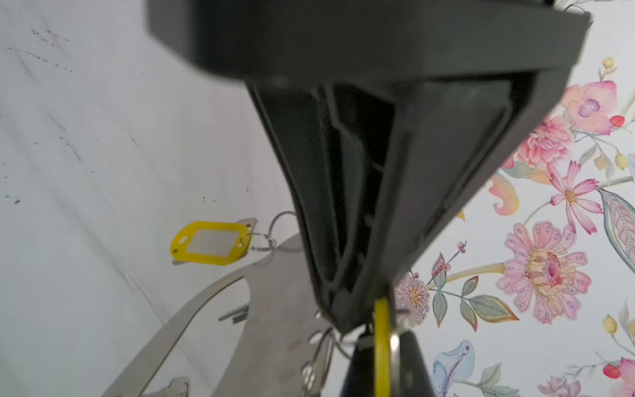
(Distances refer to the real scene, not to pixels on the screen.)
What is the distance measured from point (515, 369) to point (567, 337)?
0.341 ft

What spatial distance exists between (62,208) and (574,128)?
671 millimetres

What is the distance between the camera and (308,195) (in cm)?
9.9

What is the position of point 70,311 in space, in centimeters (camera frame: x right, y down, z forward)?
(-19.6, 8.1, 36.6)

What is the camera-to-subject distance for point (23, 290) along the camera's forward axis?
0.344 metres

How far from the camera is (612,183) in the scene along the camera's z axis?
0.521 meters

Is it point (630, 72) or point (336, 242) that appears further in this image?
point (630, 72)

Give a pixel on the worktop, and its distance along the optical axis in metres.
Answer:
[5,167], 0.345 metres

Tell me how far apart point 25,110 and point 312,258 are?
36.1cm

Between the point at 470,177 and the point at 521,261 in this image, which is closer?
the point at 470,177

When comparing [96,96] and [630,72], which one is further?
[630,72]

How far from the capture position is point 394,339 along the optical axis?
0.089m

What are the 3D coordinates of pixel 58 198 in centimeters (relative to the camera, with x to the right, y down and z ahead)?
(-21.6, -0.5, 36.9)

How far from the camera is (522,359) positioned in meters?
0.623

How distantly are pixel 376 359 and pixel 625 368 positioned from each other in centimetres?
66.0

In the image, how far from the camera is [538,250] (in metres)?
0.598

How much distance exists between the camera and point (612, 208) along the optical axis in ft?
1.721

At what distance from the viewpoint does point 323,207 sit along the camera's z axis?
0.332 feet
